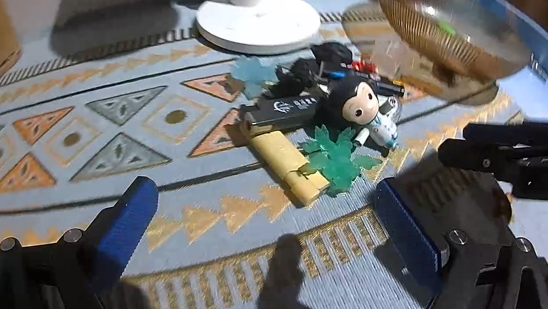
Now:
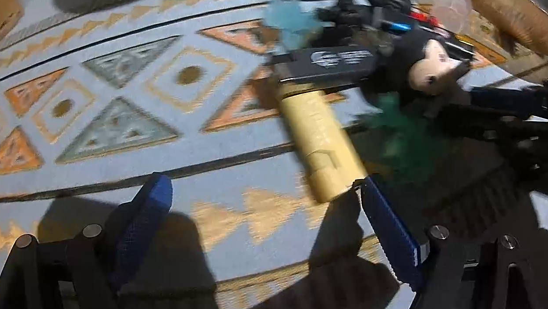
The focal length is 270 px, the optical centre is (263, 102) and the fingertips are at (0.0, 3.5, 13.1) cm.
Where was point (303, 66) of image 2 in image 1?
[265, 113]
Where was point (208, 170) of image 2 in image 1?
[193, 183]
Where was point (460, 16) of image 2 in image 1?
[394, 60]
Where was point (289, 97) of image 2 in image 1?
[255, 137]
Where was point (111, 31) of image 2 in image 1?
[108, 79]
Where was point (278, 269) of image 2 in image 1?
[248, 251]
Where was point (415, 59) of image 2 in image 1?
[346, 98]
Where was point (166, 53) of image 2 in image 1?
[157, 99]
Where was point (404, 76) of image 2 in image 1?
[339, 111]
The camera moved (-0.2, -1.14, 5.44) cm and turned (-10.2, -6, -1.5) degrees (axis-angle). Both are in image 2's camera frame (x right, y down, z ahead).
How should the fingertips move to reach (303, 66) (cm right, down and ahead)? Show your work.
Same point in image 1: (265, 113)
Lens distortion: small
With the camera's turn undone = (265, 113) rotated by (10.2, 6, 1.5) degrees = (294, 65)
Disparity in x = 294 - 303 = -9 px, too small to triangulate
Depth ≈ 14.1 cm
Right of the camera = (x - centre x) * depth / focal length = (303 - 263) * 14.1 / 270 = 2.1 cm
Down from the camera = (y - centre y) * depth / focal length = (66 - 102) * 14.1 / 270 = -1.9 cm
Offset = (right, down, depth) - fingertips = (2.1, -1.9, 14.1) - (0.0, 3.5, 13.1) = (2.1, -5.4, 1.0) cm
Between the fingers? no
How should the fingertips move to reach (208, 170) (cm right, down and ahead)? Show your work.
Same point in image 1: (193, 183)
Lens distortion: too large to triangulate
Depth ≈ 13.1 cm
Right of the camera ≈ -2.8 cm
Down from the camera ≈ 3.4 cm
Offset = (right, down, depth) - fingertips = (-2.8, 3.4, 13.1) - (0.0, 3.5, 13.1) = (-2.8, -0.1, 0.0) cm
Between the fingers? maybe
